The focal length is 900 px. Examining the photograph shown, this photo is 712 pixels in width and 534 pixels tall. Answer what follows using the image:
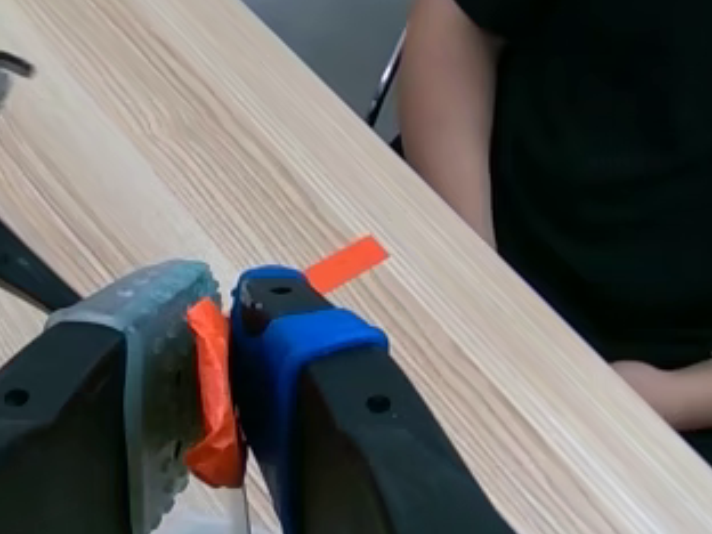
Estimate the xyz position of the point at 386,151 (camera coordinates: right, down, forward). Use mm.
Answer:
(20, -77, 605)

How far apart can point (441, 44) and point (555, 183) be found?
5.89 inches

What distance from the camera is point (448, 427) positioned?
1.618ft

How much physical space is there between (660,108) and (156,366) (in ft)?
2.013

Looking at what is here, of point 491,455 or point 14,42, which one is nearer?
point 491,455

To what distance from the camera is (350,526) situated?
8.5 centimetres

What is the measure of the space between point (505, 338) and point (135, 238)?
0.226 metres

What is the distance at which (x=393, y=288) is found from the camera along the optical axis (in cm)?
54.0

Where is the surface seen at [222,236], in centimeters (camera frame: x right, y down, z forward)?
(-8.0, -1.8, 53.0)

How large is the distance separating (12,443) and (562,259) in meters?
0.680

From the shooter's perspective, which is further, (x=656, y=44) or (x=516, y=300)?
(x=656, y=44)

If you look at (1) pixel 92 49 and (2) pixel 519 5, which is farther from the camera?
(2) pixel 519 5

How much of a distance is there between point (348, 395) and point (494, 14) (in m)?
0.683

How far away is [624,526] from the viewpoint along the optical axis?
484mm

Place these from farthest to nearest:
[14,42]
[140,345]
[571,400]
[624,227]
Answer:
[624,227], [14,42], [571,400], [140,345]

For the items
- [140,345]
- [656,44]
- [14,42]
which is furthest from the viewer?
[656,44]

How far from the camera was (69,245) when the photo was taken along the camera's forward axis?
1.641 feet

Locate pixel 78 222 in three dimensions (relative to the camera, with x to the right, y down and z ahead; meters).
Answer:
(-0.161, -0.026, 0.510)

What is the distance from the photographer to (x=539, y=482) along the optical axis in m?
0.488

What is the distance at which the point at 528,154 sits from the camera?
28.59 inches

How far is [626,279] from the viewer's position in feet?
2.331

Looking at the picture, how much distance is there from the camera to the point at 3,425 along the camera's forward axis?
3.20 inches

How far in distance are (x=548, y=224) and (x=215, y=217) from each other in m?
0.310
